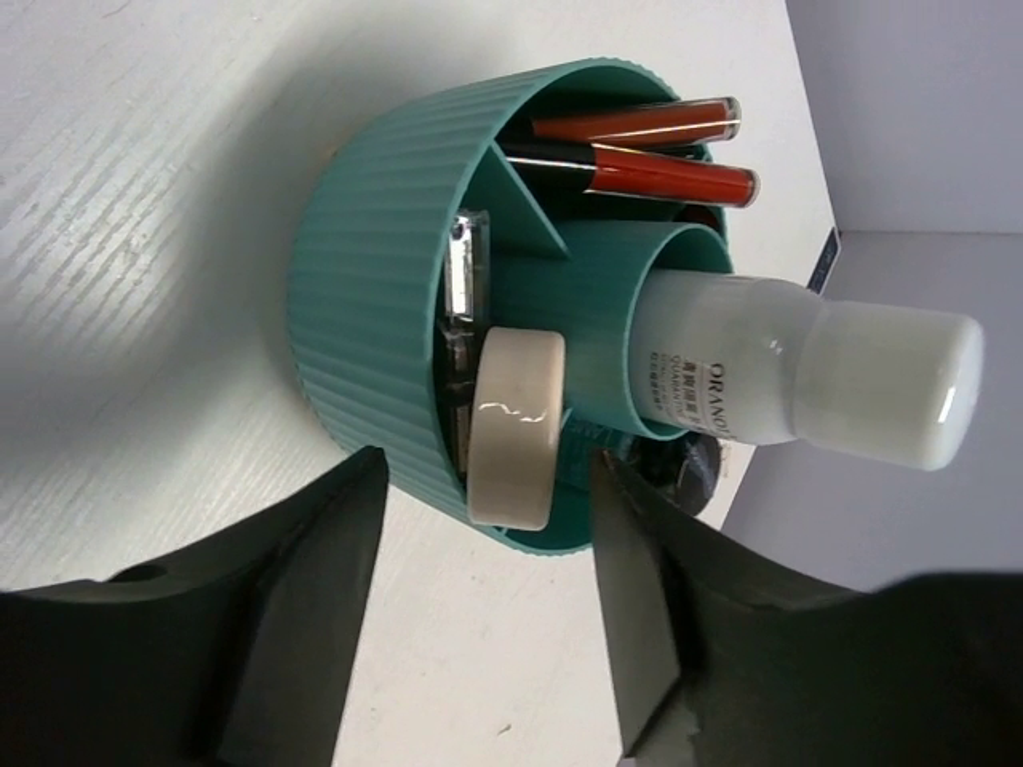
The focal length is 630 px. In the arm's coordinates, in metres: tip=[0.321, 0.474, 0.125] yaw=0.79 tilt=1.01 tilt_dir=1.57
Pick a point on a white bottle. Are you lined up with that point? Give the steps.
White bottle: at (752, 360)
Where the gripper would land if lowered vertically: (485, 462)
Error right in the picture ≈ 0.045 m
Error up in the picture ≈ 0.025 m
Picture right, in the arm's axes = (cos(yaw), sin(yaw)) = (cos(0.79), sin(0.79)) = (0.704, 0.710)
Picture up, in the arm's axes = (-sin(yaw), cos(yaw)) = (-0.710, 0.704)
Move = error right × picture right + error up × picture up = 0.045 × (0.704, 0.710) + 0.025 × (-0.710, 0.704) = (0.014, 0.050) m
Target = tip + move = (0.321, 0.474) + (0.014, 0.050) = (0.335, 0.524) m
Distance to move = √(0.014² + 0.050²) = 0.052 m
Lined up (within 0.02 m)? 0.052 ≥ 0.02, so no
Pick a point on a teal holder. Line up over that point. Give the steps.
Teal holder: at (363, 280)
Where the gripper would land if lowered vertically: (485, 462)
Error right in the picture ≈ -0.007 m
Error up in the picture ≈ 0.041 m
Picture right, in the arm's axes = (cos(yaw), sin(yaw)) = (cos(0.79), sin(0.79)) = (0.704, 0.710)
Picture up, in the arm's axes = (-sin(yaw), cos(yaw)) = (-0.710, 0.704)
Move = error right × picture right + error up × picture up = -0.007 × (0.704, 0.710) + 0.041 × (-0.710, 0.704) = (-0.034, 0.024) m
Target = tip + move = (0.321, 0.474) + (-0.034, 0.024) = (0.287, 0.498) m
Distance to move = √((-0.034)² + 0.024²) = 0.042 m
Lined up before moving (within 0.02 m)? 0.042 ≥ 0.02, so no
